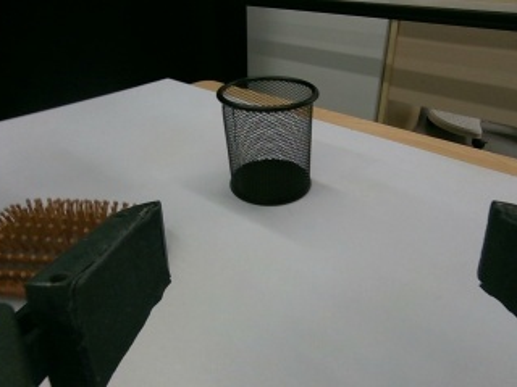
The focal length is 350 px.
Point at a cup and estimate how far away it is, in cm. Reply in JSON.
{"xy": [269, 139], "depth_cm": 29.4}
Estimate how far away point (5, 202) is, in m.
0.33
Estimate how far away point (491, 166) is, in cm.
44.1
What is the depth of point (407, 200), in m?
0.34
